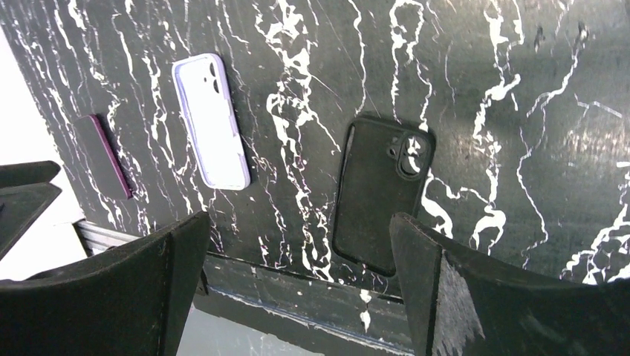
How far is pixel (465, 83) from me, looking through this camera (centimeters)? 22.9cm
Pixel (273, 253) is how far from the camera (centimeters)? 40.4cm
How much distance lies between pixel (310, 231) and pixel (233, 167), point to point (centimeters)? 11.7cm
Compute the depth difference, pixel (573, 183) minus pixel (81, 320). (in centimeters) 15.1cm
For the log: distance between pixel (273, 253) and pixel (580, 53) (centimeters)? 34.4cm
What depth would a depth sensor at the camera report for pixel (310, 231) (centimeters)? 35.9cm
